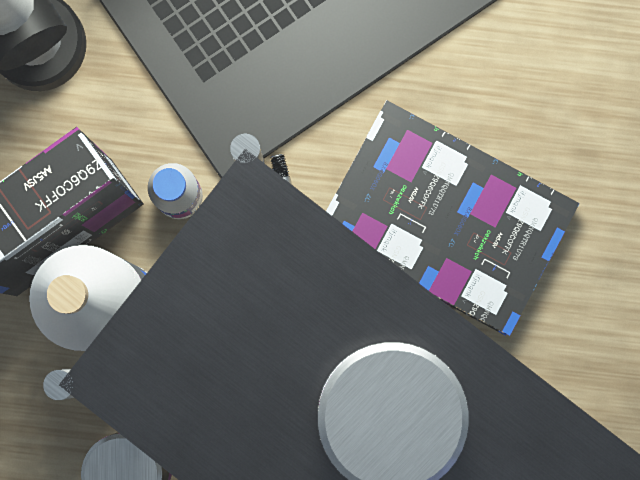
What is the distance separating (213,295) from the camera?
860mm

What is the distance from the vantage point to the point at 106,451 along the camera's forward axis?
52.45 inches

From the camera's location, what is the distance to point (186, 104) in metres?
1.456

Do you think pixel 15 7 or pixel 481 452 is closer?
pixel 481 452

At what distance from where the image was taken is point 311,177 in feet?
4.799

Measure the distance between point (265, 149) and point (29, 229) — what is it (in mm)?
298

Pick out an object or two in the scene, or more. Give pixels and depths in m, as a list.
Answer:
- book (452, 216): 1.427 m
- bottle (175, 191): 1.359 m

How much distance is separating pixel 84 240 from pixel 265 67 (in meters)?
0.248

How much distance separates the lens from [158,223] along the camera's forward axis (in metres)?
1.459

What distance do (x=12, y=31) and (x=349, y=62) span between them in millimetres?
344

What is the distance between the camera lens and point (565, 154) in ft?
4.807

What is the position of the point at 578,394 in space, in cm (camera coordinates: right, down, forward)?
(25.6, 15.3, 144.6)

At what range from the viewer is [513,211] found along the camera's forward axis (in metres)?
1.428

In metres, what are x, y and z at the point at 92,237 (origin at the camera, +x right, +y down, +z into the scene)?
(-0.223, -0.002, 1.435)

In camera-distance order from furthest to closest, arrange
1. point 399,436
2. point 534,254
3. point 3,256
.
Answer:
1. point 534,254
2. point 3,256
3. point 399,436

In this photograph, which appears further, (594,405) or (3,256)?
(594,405)

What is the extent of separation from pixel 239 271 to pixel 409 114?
23.88 inches

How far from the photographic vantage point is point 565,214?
1.428m
